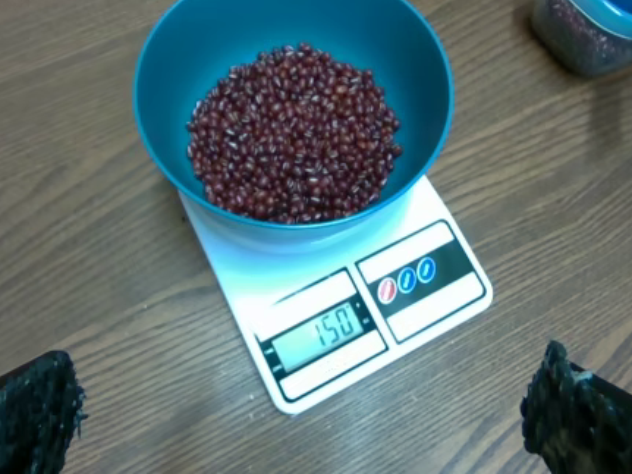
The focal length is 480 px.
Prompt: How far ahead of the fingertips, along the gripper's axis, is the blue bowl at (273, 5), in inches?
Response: 9.9

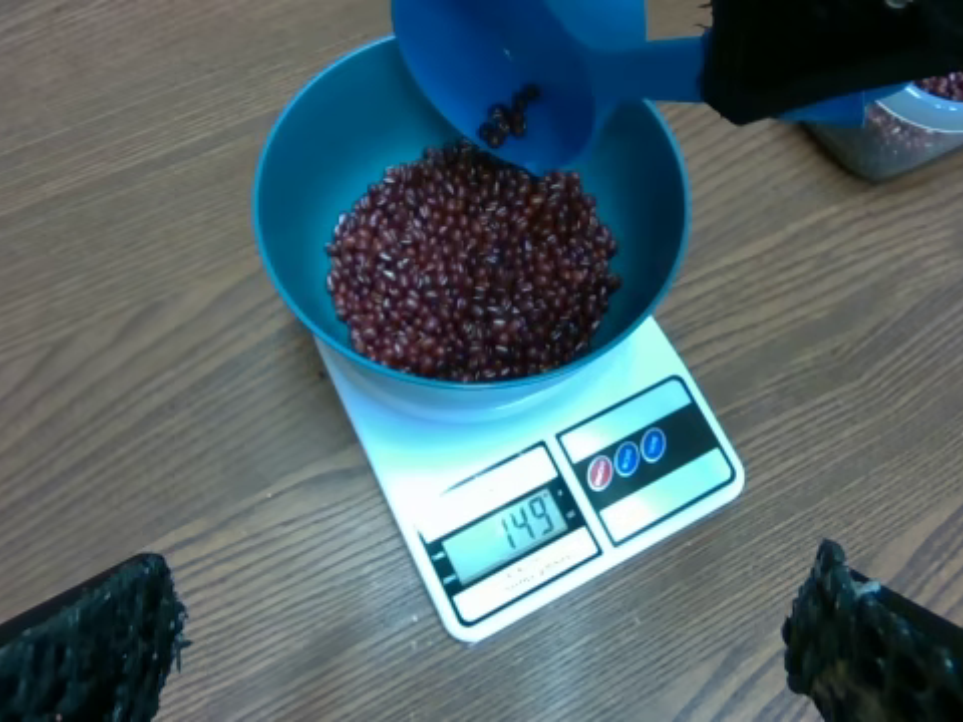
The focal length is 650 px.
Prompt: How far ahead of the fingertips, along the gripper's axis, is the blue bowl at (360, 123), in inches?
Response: 9.4

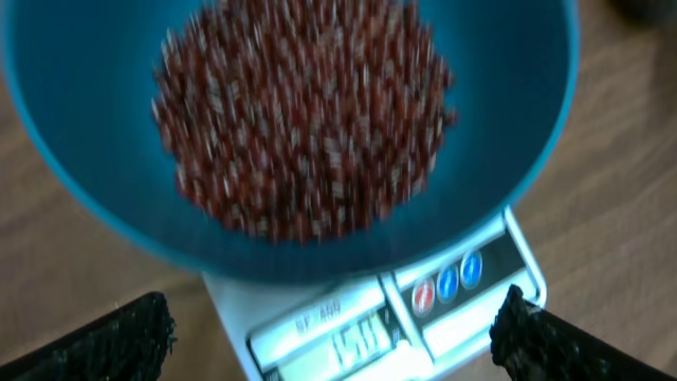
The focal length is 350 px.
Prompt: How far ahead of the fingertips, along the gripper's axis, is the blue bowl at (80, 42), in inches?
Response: 2.1

